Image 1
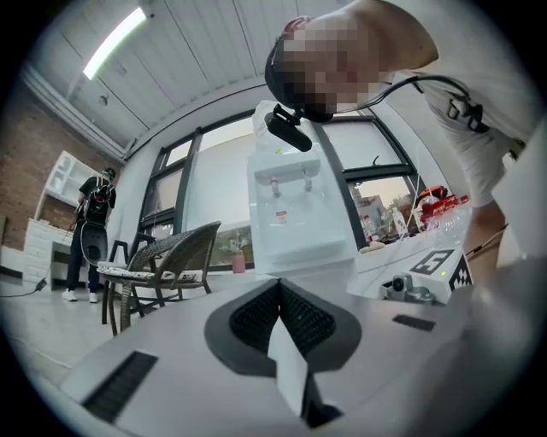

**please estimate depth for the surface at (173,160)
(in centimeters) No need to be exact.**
178 cm.

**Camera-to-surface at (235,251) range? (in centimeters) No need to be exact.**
109 cm.

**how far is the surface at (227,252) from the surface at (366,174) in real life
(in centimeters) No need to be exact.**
146 cm.

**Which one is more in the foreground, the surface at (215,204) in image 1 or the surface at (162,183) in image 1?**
The surface at (215,204) in image 1.

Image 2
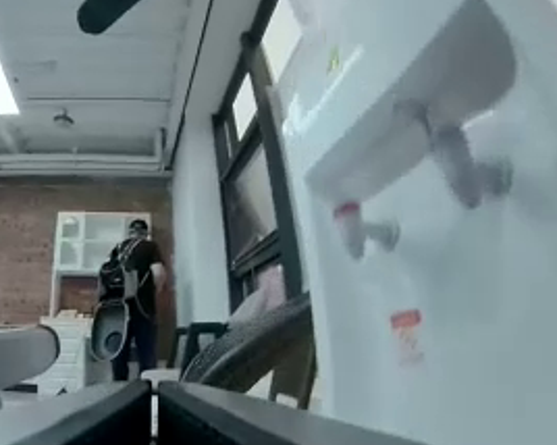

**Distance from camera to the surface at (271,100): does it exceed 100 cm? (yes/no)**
Yes.

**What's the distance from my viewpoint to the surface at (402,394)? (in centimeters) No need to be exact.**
26 cm.

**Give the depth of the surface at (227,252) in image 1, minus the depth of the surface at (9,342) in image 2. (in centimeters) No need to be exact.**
100 cm.

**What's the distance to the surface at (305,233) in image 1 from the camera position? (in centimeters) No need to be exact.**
39 cm.

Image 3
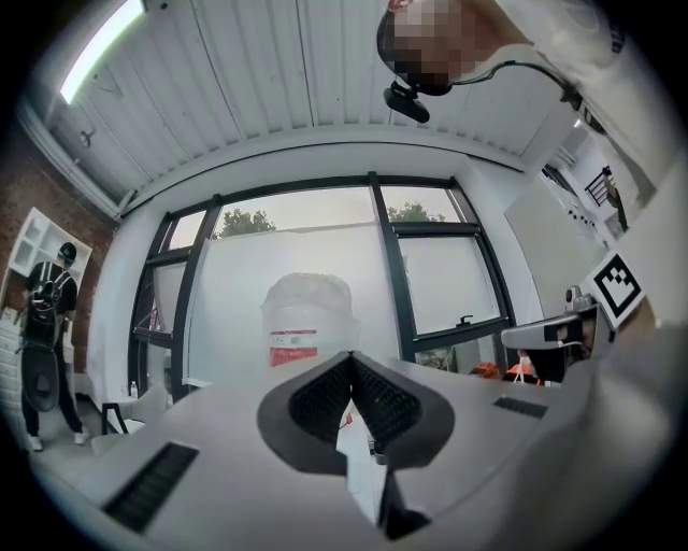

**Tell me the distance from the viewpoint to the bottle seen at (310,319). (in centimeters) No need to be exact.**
40 cm.

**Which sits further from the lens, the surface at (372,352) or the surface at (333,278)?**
The surface at (372,352).

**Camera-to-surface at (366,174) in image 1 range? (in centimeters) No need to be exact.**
102 cm.

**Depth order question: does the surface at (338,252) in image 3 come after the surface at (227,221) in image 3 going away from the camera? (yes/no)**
No.

